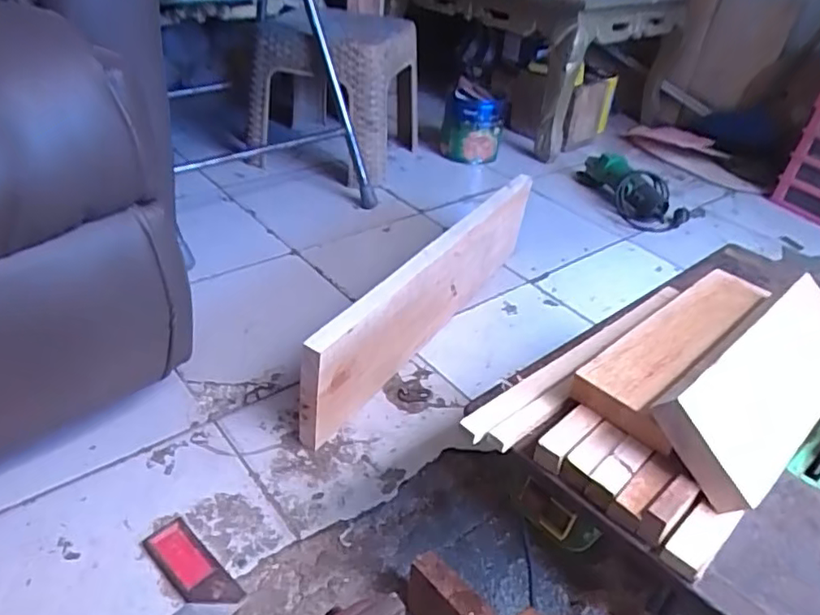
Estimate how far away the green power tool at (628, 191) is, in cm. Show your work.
Opposite edges: (589, 156), (675, 228)
True span across the view ≈ 25.2 cm
Span in pixels = √((675 − 589)² + (228 − 156)²) = 112 px
Focal length ≈ 610 px
Distance from the camera = focal length × true span / span in pixels = 610 × 25.2 / 112 = 137.2 cm
